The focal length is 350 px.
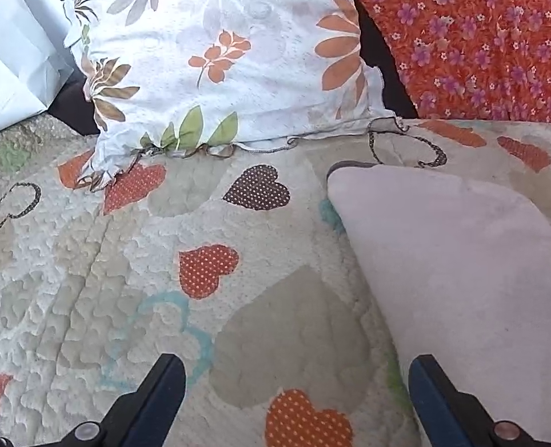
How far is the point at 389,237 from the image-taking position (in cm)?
24.4

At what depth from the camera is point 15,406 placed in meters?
0.18

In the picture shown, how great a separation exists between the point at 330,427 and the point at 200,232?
8.70 inches

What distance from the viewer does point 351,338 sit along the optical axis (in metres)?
0.23

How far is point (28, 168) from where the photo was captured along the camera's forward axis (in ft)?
1.58

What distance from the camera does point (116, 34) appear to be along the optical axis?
42.0cm

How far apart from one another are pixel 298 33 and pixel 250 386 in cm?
39.4

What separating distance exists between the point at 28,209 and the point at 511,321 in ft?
1.72

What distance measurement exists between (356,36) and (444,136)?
185 millimetres

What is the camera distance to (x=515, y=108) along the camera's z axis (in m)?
0.51

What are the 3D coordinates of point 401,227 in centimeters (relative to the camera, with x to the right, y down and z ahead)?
(9.4, 0.2, 25.2)

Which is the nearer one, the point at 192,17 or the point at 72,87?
the point at 192,17

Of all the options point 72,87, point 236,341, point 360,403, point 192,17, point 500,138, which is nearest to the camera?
point 360,403

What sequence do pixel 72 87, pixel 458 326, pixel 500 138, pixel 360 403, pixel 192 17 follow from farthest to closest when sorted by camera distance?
pixel 72 87, pixel 500 138, pixel 192 17, pixel 360 403, pixel 458 326

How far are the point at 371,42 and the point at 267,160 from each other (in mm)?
259

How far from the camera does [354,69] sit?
0.43 meters

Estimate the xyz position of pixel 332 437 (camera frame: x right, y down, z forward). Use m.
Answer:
(0.032, 0.125, 0.177)

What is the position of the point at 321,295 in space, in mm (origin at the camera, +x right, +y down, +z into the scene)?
(36, 56, 267)

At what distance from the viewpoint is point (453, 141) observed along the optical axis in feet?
1.43

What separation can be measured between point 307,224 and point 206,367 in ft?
0.54

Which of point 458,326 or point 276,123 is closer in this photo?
point 458,326

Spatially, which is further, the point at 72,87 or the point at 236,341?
the point at 72,87

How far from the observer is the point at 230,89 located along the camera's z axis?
16.31 inches
